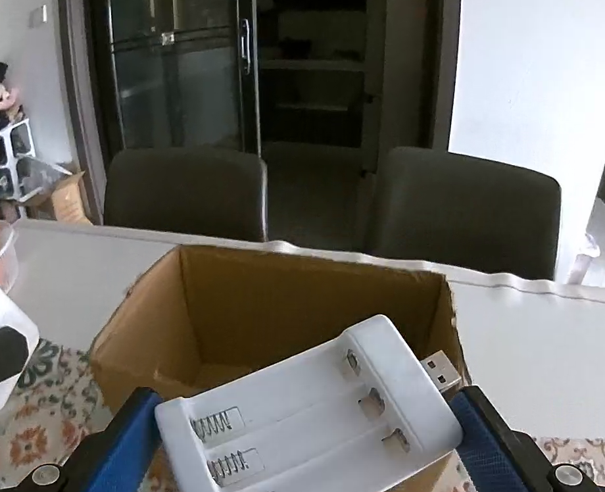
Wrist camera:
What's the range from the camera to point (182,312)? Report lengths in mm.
373 millimetres
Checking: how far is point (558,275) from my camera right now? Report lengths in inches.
57.1 inches
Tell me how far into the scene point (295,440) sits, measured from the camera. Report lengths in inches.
4.0 inches
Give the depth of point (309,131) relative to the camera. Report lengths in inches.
131.1 inches
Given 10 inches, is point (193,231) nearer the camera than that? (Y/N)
N
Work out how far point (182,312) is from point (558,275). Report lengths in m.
1.602 metres
